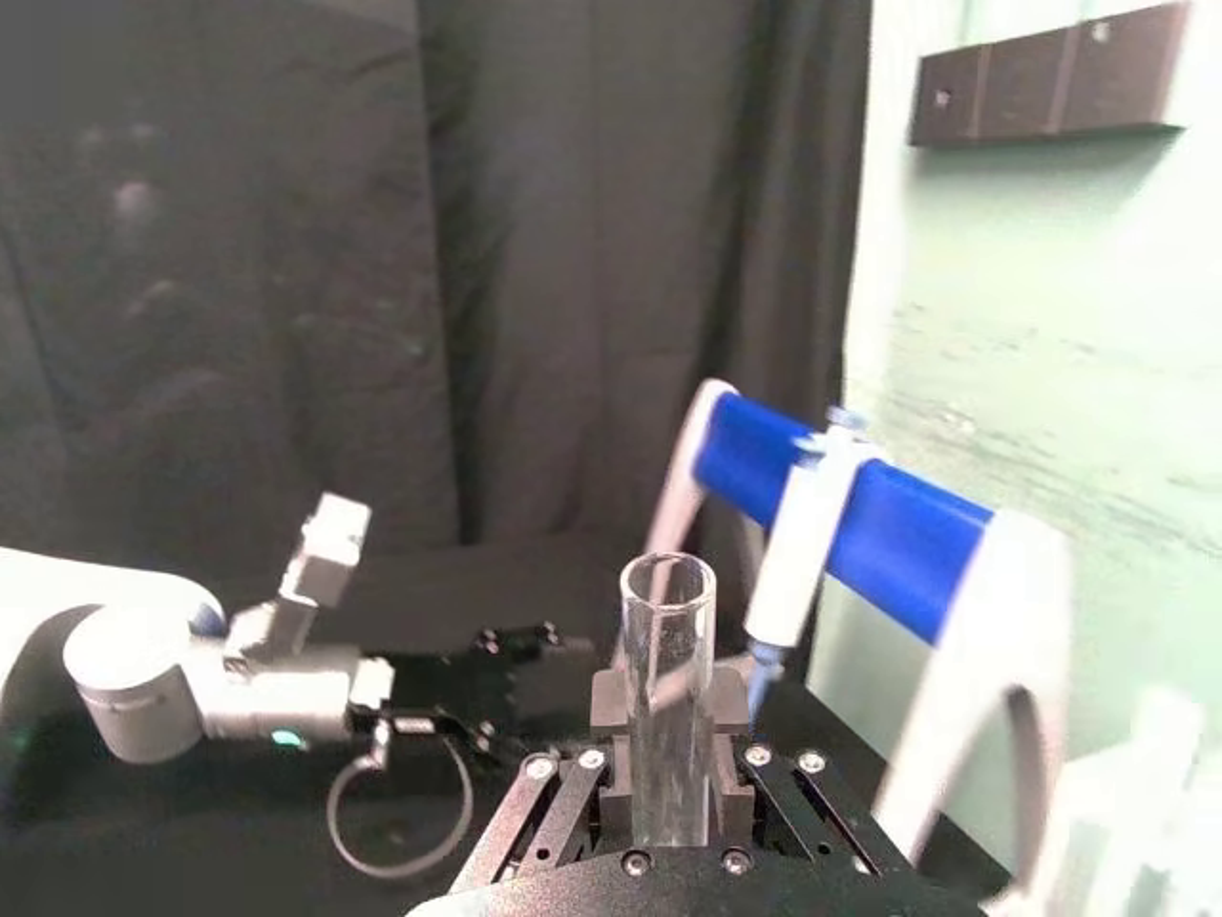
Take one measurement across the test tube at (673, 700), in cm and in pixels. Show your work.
True size ≈ 1.5 cm
Endpoints: (627, 700), (709, 700)
Apparent size = 709 - 627 = 82 px
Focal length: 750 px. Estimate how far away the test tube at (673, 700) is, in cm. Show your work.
Distance from the camera = focal length · true size / apparent size = 750 · 1.5 / 82 = 13.7 cm
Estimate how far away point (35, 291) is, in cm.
67.6
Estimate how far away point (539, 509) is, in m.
0.94
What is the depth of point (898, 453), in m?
0.92
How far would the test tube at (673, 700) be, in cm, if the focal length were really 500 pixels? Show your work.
Distance from the camera = focal length · true size / apparent size = 500 · 1.5 / 82 = 9.1 cm
